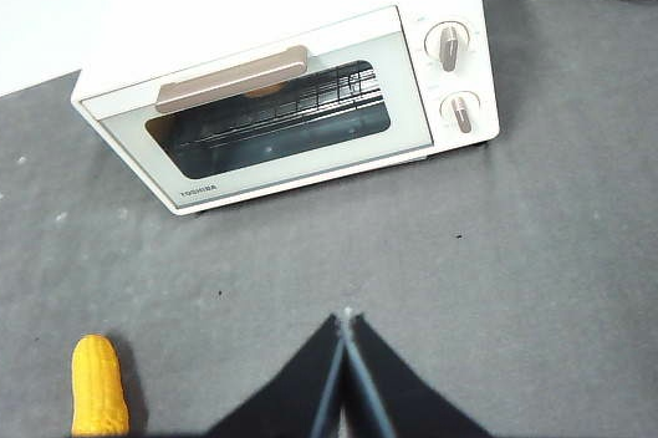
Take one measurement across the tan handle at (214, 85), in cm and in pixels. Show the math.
Physical size ≈ 13.0 cm
Edge pixels: (155, 103), (306, 59)
Size in pixels = √((306 − 155)² + (103 − 59)²) = 157 px
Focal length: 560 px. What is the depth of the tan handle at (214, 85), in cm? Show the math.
Distance = focal length × physical size / size in pixels = 560 × 13.0 / 157 = 46.4 cm
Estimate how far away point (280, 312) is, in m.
0.536
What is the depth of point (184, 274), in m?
0.599
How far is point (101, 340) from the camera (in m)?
0.547
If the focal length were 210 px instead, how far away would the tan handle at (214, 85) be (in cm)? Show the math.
Distance = focal length × physical size / size in pixels = 210 × 13.0 / 157 = 17.4 cm
